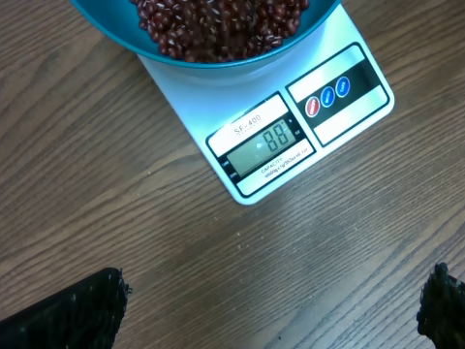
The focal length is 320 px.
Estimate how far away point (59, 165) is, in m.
0.25
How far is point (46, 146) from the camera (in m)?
0.25
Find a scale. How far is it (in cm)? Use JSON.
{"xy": [341, 102], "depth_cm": 24.8}
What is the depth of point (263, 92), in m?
0.24
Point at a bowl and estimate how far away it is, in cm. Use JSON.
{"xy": [210, 53], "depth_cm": 21.1}
